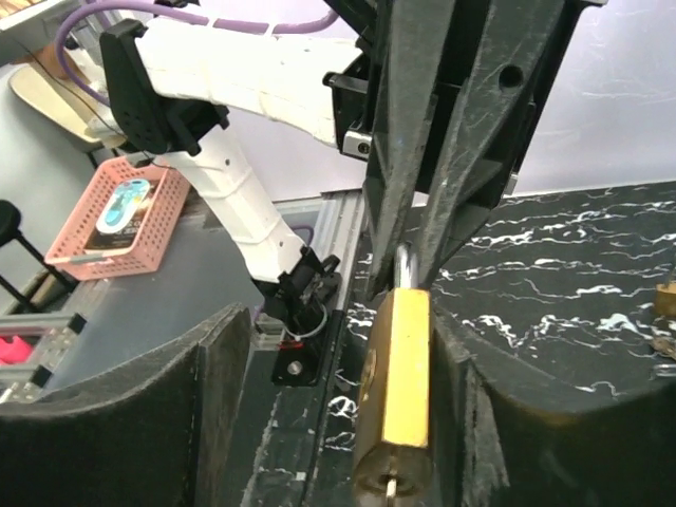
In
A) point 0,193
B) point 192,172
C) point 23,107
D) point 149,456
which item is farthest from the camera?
point 23,107

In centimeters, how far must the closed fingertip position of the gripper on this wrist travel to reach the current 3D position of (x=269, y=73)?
23.4

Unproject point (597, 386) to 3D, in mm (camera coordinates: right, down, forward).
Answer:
(293, 150, 501)

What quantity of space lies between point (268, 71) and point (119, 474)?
1.008 feet

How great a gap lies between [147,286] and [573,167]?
0.791 metres

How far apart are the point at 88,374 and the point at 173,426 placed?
798 millimetres

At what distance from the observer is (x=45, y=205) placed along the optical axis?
2377mm

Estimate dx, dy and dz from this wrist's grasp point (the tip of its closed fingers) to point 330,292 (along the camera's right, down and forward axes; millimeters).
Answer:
(-10, 41, 568)

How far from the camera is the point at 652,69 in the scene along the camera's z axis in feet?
2.004

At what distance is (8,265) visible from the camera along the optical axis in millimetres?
2105

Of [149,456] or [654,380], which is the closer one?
[149,456]

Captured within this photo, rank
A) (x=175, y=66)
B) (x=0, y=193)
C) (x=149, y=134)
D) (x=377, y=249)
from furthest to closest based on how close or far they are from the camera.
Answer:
1. (x=0, y=193)
2. (x=149, y=134)
3. (x=175, y=66)
4. (x=377, y=249)

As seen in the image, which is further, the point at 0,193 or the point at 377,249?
the point at 0,193

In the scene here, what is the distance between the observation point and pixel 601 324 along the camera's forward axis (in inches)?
21.61

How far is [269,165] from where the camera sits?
0.877m

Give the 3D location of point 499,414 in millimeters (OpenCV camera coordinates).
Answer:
(24, 23, 65)

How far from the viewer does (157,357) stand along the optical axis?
97 mm

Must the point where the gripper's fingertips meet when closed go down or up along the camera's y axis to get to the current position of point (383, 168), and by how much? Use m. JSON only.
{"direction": "up", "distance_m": 0.051}

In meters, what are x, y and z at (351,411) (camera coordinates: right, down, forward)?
(0.017, 0.198, 0.573)

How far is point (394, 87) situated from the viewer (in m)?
0.154

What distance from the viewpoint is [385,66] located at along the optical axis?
0.175m

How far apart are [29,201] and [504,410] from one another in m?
2.726

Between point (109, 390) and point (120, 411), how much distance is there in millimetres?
13

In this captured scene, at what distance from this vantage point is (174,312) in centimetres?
80.5

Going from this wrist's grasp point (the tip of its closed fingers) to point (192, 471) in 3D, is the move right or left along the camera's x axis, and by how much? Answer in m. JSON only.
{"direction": "left", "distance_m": 0.028}

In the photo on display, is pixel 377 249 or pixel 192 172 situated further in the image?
pixel 192 172

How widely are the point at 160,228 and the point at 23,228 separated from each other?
176.6cm
